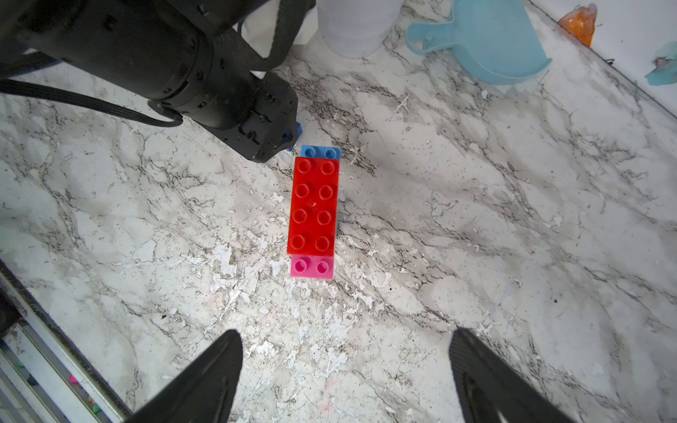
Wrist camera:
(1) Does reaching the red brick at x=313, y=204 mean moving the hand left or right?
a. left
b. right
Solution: a
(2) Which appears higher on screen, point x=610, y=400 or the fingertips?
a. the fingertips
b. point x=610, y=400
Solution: a
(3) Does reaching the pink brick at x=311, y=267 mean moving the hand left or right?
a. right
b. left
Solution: b
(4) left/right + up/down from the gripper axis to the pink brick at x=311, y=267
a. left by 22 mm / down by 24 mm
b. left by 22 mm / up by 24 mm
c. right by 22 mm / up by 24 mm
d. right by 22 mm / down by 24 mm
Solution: a
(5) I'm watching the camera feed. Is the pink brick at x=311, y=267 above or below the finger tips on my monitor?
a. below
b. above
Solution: b
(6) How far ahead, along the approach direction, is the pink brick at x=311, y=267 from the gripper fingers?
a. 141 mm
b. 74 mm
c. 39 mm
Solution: b
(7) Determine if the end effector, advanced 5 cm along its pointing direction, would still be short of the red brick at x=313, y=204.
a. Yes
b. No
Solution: a
